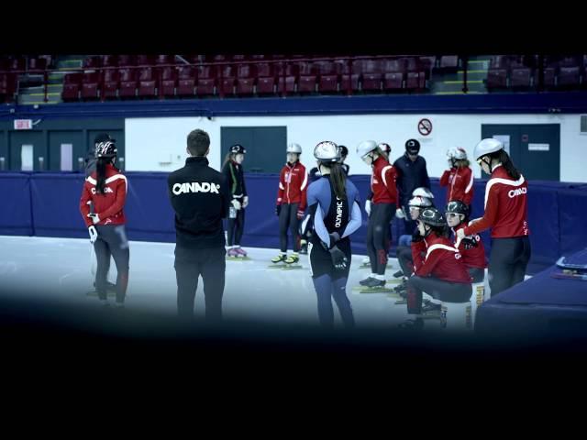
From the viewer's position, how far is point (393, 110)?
65.4ft

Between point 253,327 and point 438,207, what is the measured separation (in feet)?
22.0

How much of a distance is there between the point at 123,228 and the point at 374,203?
3443 mm

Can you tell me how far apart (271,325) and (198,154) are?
2346mm

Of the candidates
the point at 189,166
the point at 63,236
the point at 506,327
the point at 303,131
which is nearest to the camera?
the point at 506,327

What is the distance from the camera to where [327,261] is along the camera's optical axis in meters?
7.29

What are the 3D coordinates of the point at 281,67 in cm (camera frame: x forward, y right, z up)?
(2353, -33, 409)

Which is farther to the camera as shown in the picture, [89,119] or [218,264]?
[89,119]

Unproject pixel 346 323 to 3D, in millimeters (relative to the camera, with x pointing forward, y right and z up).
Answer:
(7426, 446, -873)

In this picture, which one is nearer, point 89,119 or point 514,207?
point 514,207

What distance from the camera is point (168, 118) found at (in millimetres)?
22781

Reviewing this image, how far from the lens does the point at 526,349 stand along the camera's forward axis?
4.93 metres

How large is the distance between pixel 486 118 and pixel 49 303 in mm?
12114

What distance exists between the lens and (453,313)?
29.9 feet

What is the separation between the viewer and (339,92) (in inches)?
845

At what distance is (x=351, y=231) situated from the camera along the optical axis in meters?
7.33

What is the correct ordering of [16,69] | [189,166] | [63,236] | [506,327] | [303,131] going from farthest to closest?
1. [16,69]
2. [303,131]
3. [63,236]
4. [189,166]
5. [506,327]

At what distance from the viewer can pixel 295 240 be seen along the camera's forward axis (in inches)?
547

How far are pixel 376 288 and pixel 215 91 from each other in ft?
43.0

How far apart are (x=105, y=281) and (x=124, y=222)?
723 millimetres

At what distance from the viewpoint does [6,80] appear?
26.5 m

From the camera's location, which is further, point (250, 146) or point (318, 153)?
point (250, 146)

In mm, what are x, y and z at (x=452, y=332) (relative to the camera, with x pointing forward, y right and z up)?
(8250, 1496, -1056)
